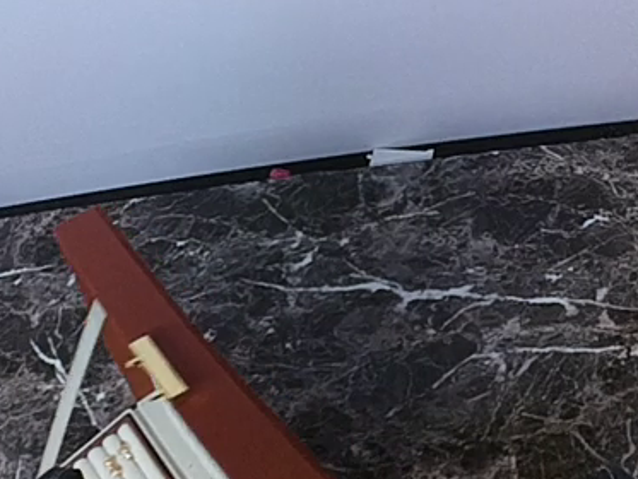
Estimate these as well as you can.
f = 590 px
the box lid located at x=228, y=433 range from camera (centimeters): 20.2
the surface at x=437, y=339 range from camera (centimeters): 43.8
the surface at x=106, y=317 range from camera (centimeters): 25.0
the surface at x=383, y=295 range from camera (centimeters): 47.2
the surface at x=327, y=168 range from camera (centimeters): 57.9
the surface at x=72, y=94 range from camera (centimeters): 53.3
